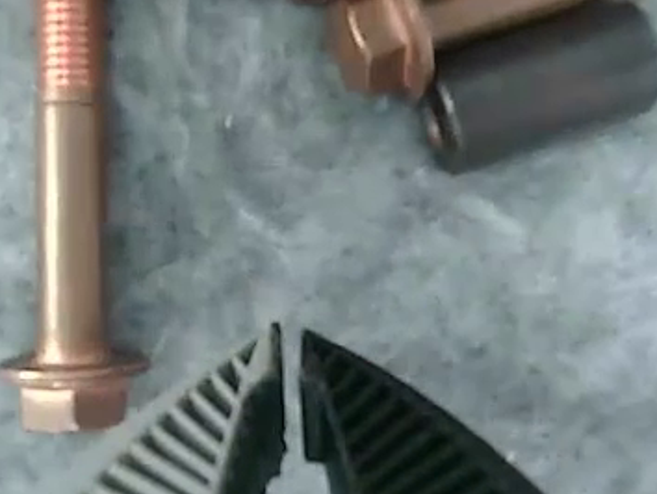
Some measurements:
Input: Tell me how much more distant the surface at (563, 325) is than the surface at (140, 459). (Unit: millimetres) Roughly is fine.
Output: In this image, the surface at (563, 325) is behind the surface at (140, 459) by roughly 29 mm.
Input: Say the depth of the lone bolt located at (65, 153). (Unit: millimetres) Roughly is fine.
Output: Judging by eye, the lone bolt located at (65, 153) is 117 mm from the camera.
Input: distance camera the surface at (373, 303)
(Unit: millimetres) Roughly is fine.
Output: The surface at (373, 303) is at a depth of 125 mm.
